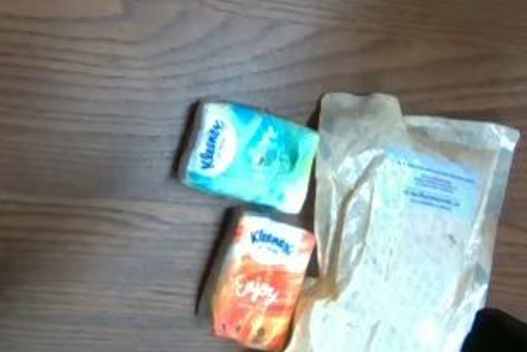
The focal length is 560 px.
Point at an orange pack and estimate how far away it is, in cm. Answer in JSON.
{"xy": [253, 287], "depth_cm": 33.1}
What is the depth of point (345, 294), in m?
0.331
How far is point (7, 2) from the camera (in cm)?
32.7
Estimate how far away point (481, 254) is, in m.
0.362
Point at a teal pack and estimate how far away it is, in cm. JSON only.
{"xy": [253, 150], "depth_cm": 32.8}
